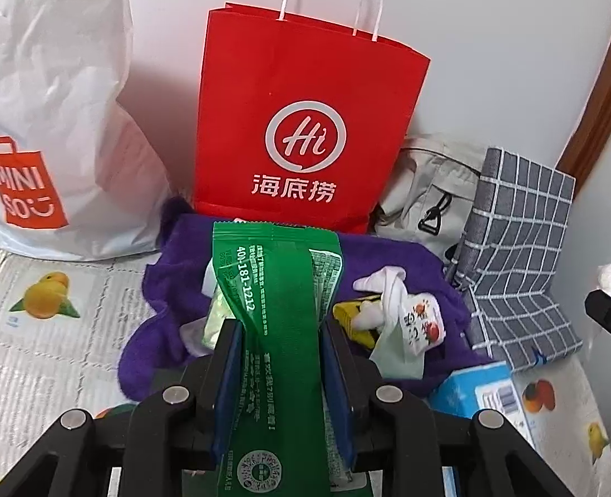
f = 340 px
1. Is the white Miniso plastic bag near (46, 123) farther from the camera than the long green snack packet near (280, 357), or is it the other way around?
The white Miniso plastic bag
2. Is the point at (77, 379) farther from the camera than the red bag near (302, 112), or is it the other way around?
The red bag near (302, 112)
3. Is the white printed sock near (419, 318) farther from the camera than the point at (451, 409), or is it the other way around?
The white printed sock near (419, 318)
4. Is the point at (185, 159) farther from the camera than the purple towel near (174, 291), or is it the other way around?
The point at (185, 159)
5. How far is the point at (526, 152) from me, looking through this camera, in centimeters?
55.6 cm
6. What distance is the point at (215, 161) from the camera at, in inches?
13.9 in
